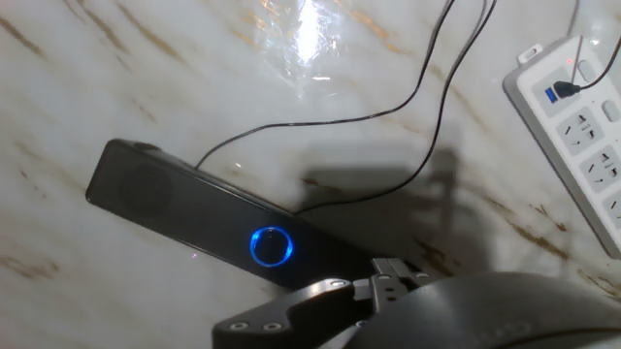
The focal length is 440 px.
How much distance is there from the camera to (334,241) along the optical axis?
0.382 meters

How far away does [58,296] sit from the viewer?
0.446m

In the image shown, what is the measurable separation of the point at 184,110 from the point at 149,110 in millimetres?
33

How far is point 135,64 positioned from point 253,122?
0.120 metres

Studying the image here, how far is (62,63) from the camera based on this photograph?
0.406 m

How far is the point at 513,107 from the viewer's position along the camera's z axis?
41.5 centimetres

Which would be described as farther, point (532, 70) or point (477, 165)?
point (477, 165)

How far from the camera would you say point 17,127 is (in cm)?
41.6

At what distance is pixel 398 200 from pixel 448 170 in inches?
2.22

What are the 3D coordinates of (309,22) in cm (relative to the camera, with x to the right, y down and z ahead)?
(-0.7, -14.0, 40.1)

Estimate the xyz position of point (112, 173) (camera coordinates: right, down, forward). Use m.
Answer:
(-0.170, -0.003, 0.365)

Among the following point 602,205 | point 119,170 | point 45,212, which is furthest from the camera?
point 45,212

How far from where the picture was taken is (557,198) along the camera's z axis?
432 millimetres

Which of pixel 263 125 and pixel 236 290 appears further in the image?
pixel 236 290

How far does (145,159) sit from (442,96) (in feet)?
0.892

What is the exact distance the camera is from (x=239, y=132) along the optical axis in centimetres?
41.9

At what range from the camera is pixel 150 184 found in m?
0.368

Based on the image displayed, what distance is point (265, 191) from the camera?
430 mm

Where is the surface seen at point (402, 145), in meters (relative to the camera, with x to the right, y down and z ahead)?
(0.082, -0.029, 0.422)

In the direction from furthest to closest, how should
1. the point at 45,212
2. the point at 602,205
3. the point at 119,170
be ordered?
the point at 45,212
the point at 602,205
the point at 119,170

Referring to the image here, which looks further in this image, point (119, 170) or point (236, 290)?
point (236, 290)

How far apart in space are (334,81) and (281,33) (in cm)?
6.5

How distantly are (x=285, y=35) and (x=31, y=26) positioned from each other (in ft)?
0.758
